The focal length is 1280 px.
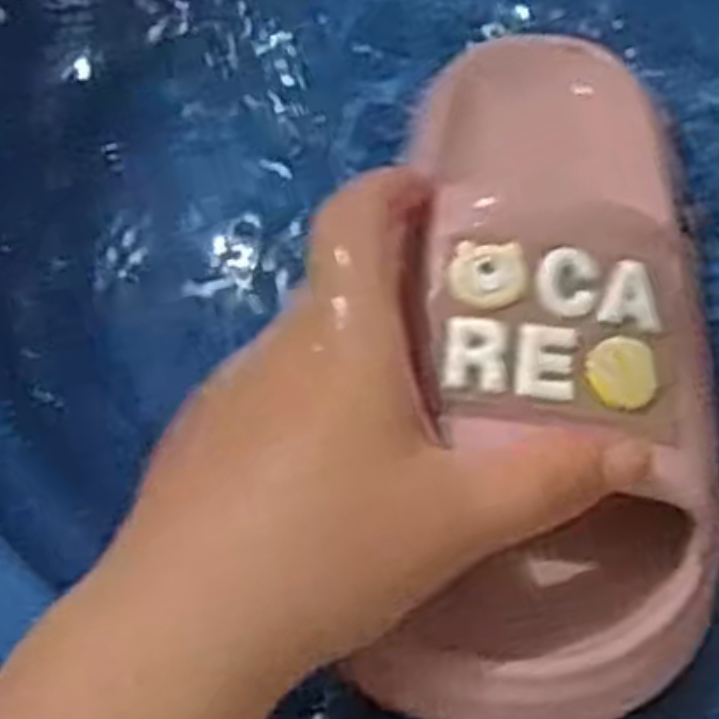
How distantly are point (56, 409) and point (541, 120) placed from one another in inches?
7.37

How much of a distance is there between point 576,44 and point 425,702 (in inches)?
9.57

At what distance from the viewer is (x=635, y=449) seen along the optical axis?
1.010ft

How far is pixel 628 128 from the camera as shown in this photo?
0.432 meters

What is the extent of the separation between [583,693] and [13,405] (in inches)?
7.27

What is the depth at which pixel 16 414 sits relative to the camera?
1.266 ft

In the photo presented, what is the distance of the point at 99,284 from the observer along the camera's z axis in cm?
43.5

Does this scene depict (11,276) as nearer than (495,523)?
No

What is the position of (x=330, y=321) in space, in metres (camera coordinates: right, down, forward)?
(-0.007, -0.009, 0.306)

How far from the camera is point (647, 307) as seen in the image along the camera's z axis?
1.070ft

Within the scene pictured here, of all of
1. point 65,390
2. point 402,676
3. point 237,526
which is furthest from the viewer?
point 65,390

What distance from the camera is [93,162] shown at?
0.455 meters

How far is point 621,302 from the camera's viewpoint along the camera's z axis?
32.6 centimetres

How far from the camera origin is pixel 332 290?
0.309 metres

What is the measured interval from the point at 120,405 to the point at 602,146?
7.15 inches

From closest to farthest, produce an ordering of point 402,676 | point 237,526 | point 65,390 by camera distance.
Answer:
point 237,526 < point 402,676 < point 65,390

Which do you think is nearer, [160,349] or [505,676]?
[505,676]

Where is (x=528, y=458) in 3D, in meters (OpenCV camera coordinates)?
(0.038, 0.022, 0.294)

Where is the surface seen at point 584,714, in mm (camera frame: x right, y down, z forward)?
(52, 82, 311)

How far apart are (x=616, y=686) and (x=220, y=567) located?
0.105 metres

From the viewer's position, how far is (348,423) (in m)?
0.289

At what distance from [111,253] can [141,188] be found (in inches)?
1.25

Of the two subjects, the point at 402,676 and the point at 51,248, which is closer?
the point at 402,676
